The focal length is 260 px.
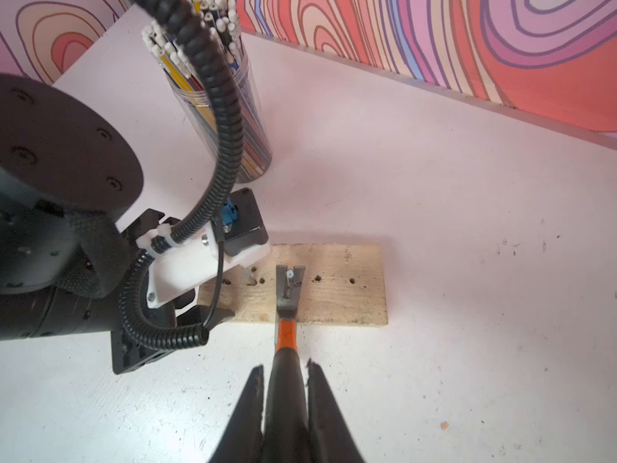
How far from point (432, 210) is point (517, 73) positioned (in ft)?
0.73

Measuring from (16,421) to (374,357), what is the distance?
41.5 cm

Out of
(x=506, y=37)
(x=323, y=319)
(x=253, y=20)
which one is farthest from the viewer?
(x=253, y=20)

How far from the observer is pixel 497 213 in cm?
34.0

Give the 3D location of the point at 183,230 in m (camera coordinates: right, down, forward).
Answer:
(-0.070, -0.001, 0.140)

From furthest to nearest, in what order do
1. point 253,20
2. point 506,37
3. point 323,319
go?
point 253,20, point 506,37, point 323,319

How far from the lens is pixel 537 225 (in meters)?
0.33

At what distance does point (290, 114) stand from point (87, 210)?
1.204ft

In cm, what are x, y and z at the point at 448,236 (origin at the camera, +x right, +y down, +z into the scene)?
(16.9, 0.6, 33.2)

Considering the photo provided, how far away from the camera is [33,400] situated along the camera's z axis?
0.28 metres

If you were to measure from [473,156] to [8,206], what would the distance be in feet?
1.45

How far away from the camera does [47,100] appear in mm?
92

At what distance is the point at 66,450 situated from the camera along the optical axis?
10.37 inches

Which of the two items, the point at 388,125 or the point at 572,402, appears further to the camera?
the point at 388,125

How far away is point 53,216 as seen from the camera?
8.6 cm

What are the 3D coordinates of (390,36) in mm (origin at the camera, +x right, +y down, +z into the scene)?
(126, -284, 417)

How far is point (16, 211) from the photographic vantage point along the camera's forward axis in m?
0.08

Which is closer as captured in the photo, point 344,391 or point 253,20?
point 344,391

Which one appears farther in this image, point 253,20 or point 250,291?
point 253,20

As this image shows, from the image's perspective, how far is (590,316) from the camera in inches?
11.65

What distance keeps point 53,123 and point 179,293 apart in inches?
4.39

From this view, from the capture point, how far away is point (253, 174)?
14.23 inches

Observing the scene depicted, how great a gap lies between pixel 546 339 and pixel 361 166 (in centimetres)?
26.9
